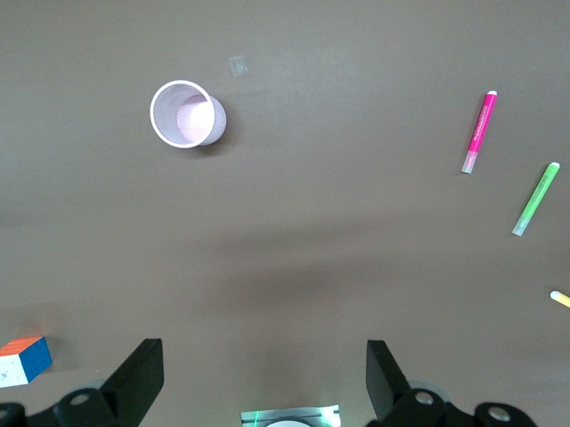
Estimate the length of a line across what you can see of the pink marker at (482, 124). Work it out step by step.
True size: about 13.0 cm
Edges: (466, 173), (493, 91)
Apparent size = sqrt((493 - 466)^2 + (173 - 91)^2) = 86 px
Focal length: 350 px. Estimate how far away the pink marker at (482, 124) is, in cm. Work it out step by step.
Depth = focal length * true size / apparent size = 350 * 13.0 / 86 = 52.9 cm
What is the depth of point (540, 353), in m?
0.645
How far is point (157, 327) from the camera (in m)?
0.654
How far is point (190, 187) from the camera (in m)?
0.585
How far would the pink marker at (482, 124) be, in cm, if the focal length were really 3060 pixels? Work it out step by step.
Depth = focal length * true size / apparent size = 3060 * 13.0 / 86 = 462.6 cm
